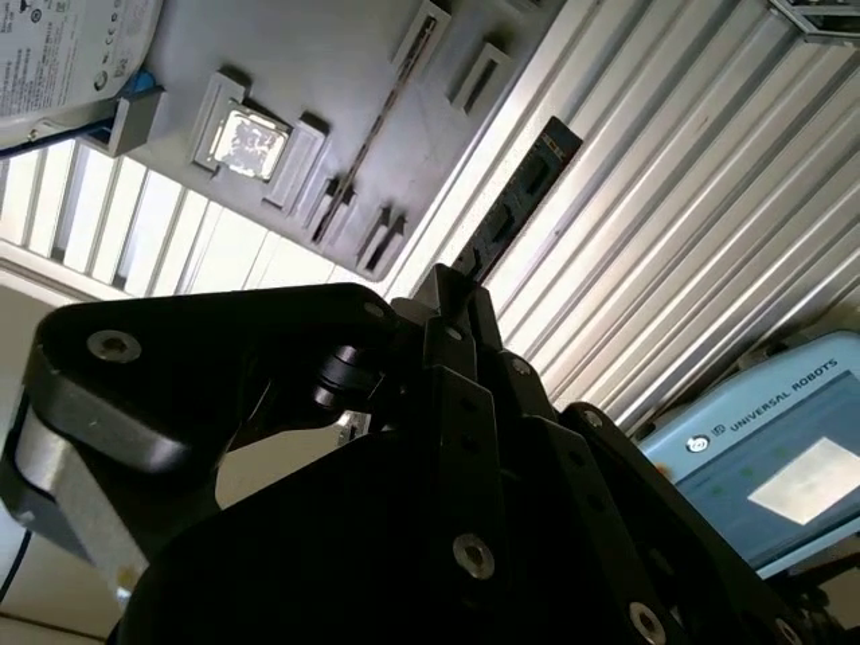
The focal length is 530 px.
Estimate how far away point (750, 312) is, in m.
0.37
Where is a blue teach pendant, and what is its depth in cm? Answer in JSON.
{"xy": [766, 442], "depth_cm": 38.7}
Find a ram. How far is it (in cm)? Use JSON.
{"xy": [516, 202], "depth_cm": 14.5}
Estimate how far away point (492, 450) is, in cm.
8.3
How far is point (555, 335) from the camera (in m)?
0.38
